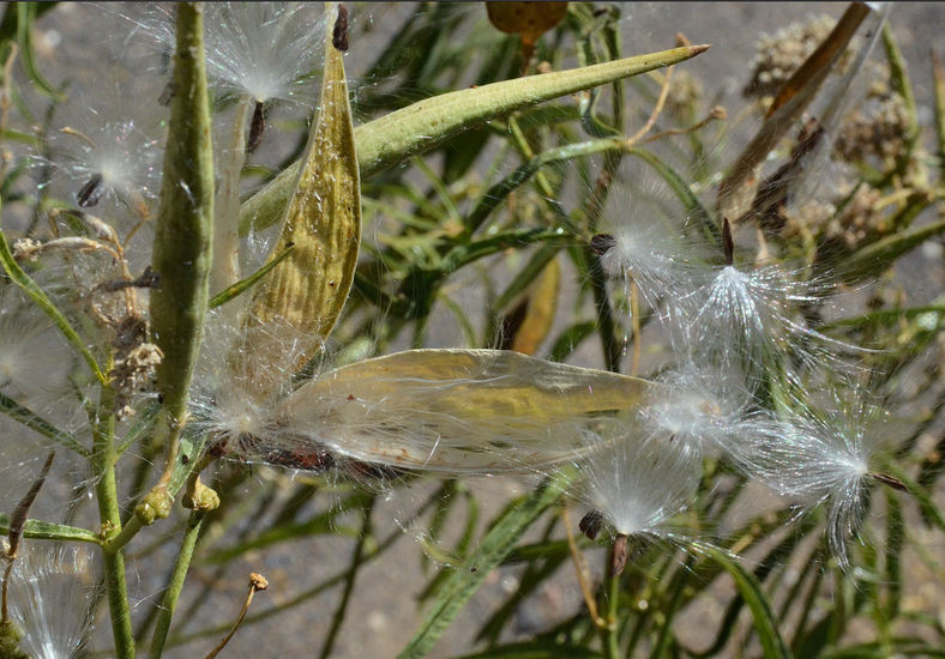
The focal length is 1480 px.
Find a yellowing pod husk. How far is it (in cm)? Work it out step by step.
Pixel: (312, 236)
Endpoints: (288, 366), (341, 54)
Size in pixels = √((341 - 288)² + (366 - 54)²) = 316 px
Physical size ≈ 4.4 cm
Distance from the camera = focal length · physical size / size in pixels = 1480 · 4.4 / 316 = 20.6 cm
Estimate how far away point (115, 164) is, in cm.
24.6
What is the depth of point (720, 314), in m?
0.253
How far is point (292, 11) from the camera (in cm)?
25.3
